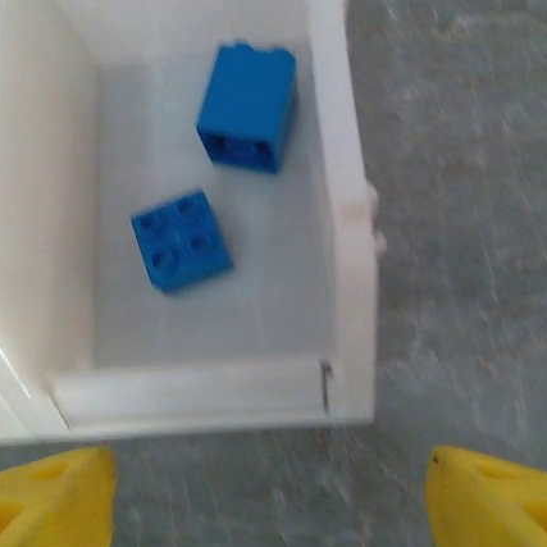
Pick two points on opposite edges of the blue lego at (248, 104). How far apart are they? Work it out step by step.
Physical size ≈ 4.7 cm
Edge pixels: (235, 165), (260, 50)
Apparent size = sqrt((260 - 235)^2 + (165 - 50)^2) = 118 px
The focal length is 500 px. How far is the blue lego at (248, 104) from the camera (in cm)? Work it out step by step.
Depth = focal length * physical size / apparent size = 500 * 4.7 / 118 = 19.9 cm
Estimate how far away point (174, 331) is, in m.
0.211
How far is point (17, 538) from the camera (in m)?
0.061
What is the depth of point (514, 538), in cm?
6.2
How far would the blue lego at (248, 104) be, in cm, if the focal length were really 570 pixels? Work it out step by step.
Depth = focal length * physical size / apparent size = 570 * 4.7 / 118 = 22.7 cm
